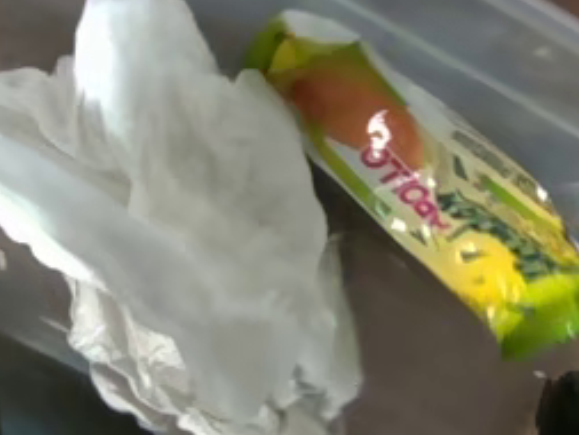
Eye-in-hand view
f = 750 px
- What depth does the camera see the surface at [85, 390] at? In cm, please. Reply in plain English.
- 21.6 centimeters, roughly.
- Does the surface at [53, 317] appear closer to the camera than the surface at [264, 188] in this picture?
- No.
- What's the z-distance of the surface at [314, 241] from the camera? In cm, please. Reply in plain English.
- The depth is 18.0 centimeters.
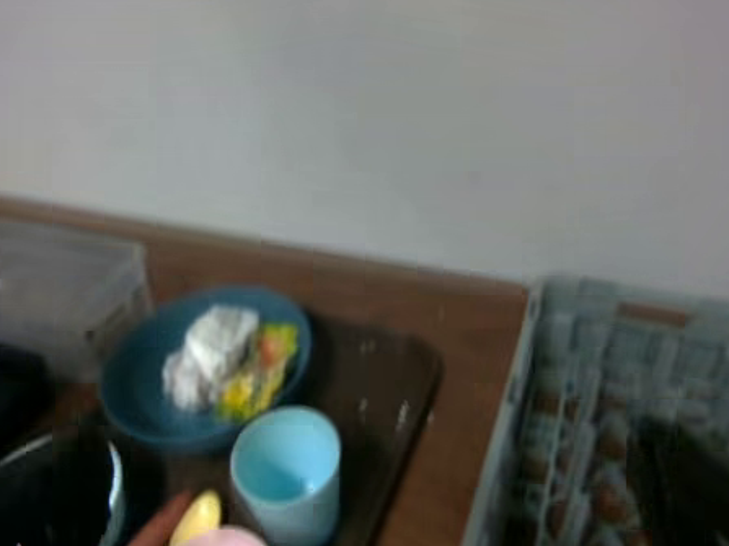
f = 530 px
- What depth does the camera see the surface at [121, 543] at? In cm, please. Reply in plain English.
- 41.0 centimeters, roughly.
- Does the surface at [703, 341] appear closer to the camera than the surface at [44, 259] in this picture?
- Yes.
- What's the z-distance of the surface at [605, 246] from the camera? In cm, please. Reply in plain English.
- The depth is 56.0 centimeters.
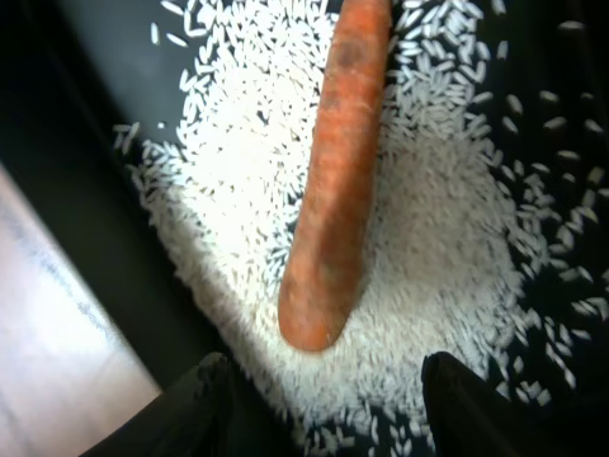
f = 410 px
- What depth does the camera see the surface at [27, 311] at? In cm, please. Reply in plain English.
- 17.8 centimeters, roughly.
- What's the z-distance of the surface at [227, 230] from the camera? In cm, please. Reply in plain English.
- The depth is 15.9 centimeters.
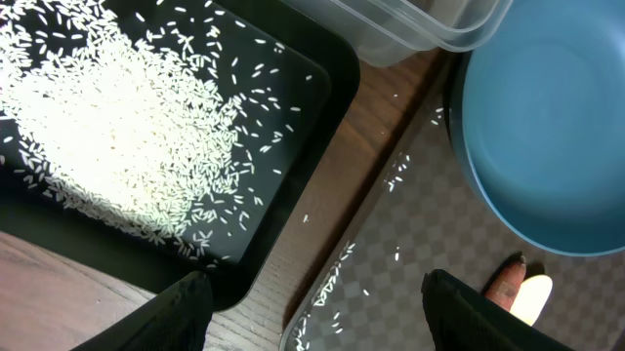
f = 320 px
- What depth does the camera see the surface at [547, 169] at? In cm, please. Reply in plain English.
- 25.8 centimeters, roughly.
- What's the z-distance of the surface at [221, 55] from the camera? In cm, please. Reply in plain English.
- The depth is 21.2 centimeters.
